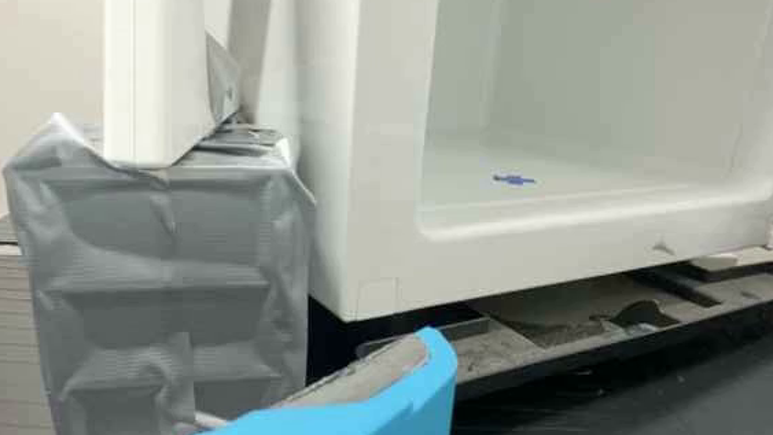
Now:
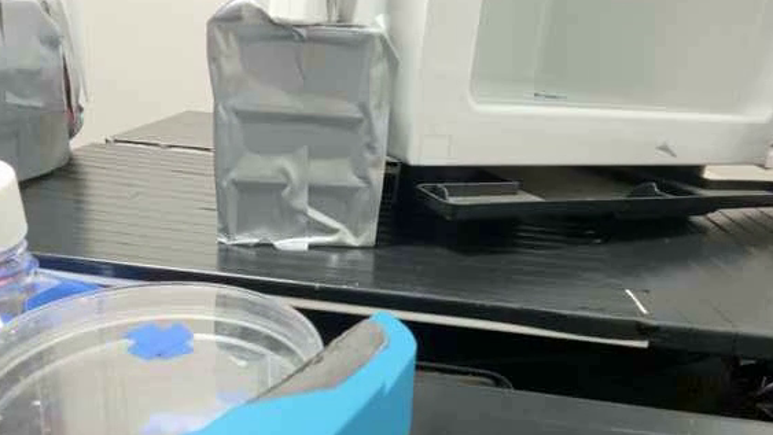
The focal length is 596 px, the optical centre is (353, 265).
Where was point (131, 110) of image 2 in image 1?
hidden
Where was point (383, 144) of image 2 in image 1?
[303, 316]
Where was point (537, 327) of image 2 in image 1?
out of view
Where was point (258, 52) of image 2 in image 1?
[93, 209]
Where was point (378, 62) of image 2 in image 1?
[284, 208]
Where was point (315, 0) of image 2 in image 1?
[179, 123]
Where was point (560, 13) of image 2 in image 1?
[507, 58]
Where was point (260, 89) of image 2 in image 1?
[102, 260]
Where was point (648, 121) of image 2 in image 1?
[641, 218]
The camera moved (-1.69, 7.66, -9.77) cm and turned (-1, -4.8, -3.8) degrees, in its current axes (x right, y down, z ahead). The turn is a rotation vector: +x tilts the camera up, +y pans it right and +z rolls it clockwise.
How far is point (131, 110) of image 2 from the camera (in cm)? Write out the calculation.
In image 1: hidden, so can't triangulate
Estimated depth ≈ 89.7 cm
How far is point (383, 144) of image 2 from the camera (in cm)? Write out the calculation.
In image 1: (303, 316)
Lens distortion: small
Corrected for the turn = (303, 316) rotated by (1, 4.8, 3.8) degrees = (350, 304)
Parallax in y = 304 - 144 = 160 px
Pixels from centre = 304 - 265 = 39 px
Depth = (focal length × move down - pixels from centre × move ahead) / parallax = (596 × 7.66 - 39 × (-9.77)) / 160 = (4565.36 - (-381.03)) / 160 = 4946.39 / 160 = 30.9 cm
